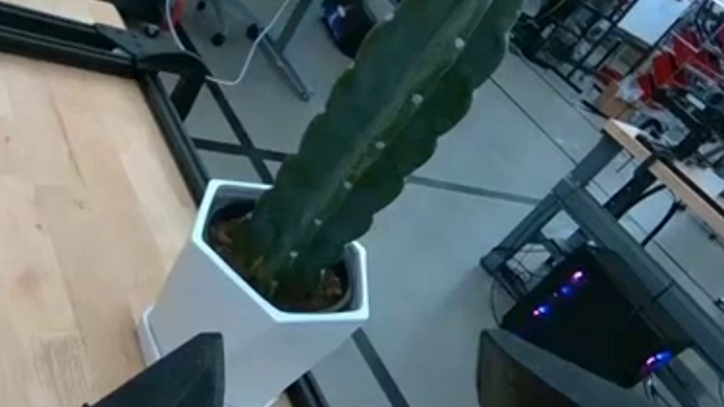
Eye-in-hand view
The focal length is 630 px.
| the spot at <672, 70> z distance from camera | 16.4 feet. |
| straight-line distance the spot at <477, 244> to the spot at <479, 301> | 1.6 feet. |
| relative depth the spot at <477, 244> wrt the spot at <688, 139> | 1.9 feet. |
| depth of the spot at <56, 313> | 1.4 feet. |
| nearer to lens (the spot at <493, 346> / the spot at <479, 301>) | The spot at <493, 346>. |
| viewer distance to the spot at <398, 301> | 7.9 feet. |
